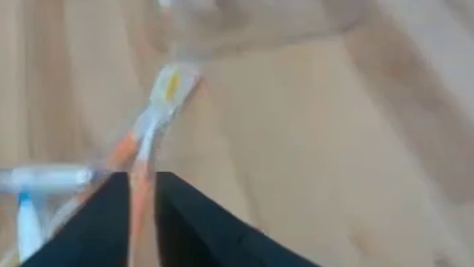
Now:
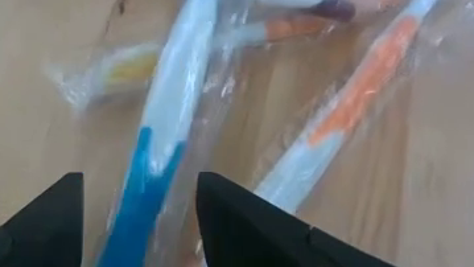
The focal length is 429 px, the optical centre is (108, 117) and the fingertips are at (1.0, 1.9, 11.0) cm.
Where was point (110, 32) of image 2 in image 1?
out of view
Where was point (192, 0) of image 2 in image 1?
[21, 214]
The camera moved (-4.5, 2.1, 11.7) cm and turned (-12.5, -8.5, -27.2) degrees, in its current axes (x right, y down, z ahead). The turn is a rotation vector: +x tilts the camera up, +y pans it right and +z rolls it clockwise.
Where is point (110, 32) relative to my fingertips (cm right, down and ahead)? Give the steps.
In image 1: out of view, so can't triangulate
Estimated depth ≈ 15.5 cm
Right of the camera = (x − centre x) × depth / focal length = (110 − 108) × 15.5 / 429 = 0.1 cm
Down from the camera = (y − centre y) × depth / focal length = (32 − 117) × 15.5 / 429 = -3.1 cm
From the fingertips = (right, down, depth) − fingertips = (0.1, -3.1, 15.5) − (1.0, 1.9, 11.0) = (-0.9, -5.0, 4.5) cm
Would the fingertips close on that exact spot? no
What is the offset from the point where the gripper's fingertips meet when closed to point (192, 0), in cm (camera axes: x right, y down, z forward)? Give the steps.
In image 1: (21, 214)
Lens distortion: small
Without the rotation = (21, 214) rotated by (12.5, 8.5, 27.2) degrees = (73, 87)
Shift in x = 73 − 192 = -119 px
Pixels from centre = 73 − 108 = -35 px
Depth = (focal length × move right − pixels from centre × move ahead) / shift = (429 × (-4.5) − (-35) × 11.7) / (-119) = (-1930.5 − (-409.5)) / (-119) = -1521 / (-119) = 12.8 cm
Right of the camera = (x − centre x) × depth / focal length = (192 − 108) × 12.8 / 429 = 2.5 cm
Down from the camera = (y − centre y) × depth / focal length = (0 − 117) × 12.8 / 429 = -3.5 cm
From the fingertips = (right, down, depth) − fingertips = (2.5, -3.5, 12.8) − (1.0, 1.9, 11.0) = (1.5, -5.4, 1.8) cm
Would the fingertips close on that exact spot? no
